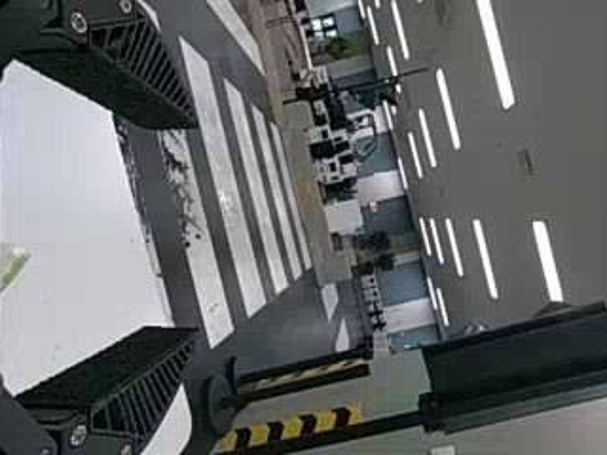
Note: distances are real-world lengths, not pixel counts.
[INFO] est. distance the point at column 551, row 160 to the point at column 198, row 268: 9.6ft
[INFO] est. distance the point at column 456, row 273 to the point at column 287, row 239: 17.2ft
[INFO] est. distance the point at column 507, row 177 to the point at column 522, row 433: 10.3ft
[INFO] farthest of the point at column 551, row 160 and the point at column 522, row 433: the point at column 551, row 160
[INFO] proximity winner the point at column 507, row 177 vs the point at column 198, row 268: the point at column 198, row 268
